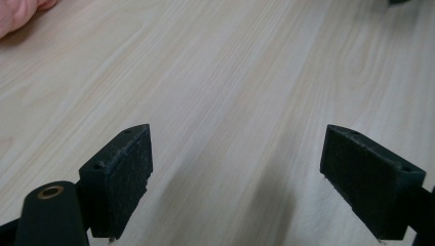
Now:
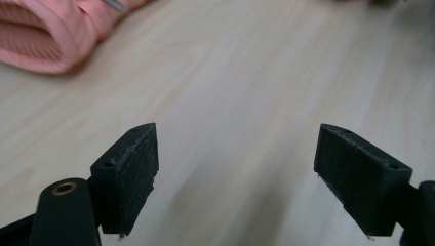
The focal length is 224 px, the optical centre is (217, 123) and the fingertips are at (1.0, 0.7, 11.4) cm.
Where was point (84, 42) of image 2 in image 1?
[21, 6]
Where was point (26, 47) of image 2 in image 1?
out of view
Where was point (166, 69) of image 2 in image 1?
[114, 34]
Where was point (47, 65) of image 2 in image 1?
out of view
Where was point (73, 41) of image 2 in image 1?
[6, 3]
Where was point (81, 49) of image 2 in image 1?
[17, 13]
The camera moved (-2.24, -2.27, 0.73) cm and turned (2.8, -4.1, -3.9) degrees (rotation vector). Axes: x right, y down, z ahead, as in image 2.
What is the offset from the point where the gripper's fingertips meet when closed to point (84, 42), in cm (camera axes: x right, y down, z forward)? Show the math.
Match in image 1: (21, 6)
Lens distortion: small
Corrected for the turn = (21, 6) rotated by (-2.8, 4.1, 3.9) degrees = (59, 14)
Shift in y = 14 − 42 = -28 px
Pixels from centre = 14 − 123 = -109 px
Depth = (focal length × move down − pixels from centre × move ahead) / shift = (224 × (-2.27) − (-109) × 0.73) / (-28) = (-508.48 − (-79.57)) / (-28) = -428.91 / (-28) = 15.3 cm
Right of the camera = (x − centre x) × depth / focal length = (84 − 217) × 15.3 / 224 = -9.1 cm
Down from the camera = (y − centre y) × depth / focal length = (42 − 123) × 15.3 / 224 = -5.5 cm
Offset = (right, down, depth) − fingertips = (-9.1, -5.5, 15.3) − (1.0, 0.7, 11.4) = (-10.1, -6.2, 3.9) cm
Would closing now pinch that exact spot? no
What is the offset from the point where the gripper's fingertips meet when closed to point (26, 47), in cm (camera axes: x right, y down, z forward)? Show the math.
Match in image 1: out of view, so can't triangulate
Depth ≈ 15.1 cm
Right of the camera ≈ -13.1 cm
Down from the camera ≈ -5.2 cm
Offset = (right, down, depth) − fingertips = (-13.1, -5.2, 15.1) − (1.0, 0.7, 11.4) = (-14.1, -5.9, 3.7) cm
Would closing now pinch that exact spot? no
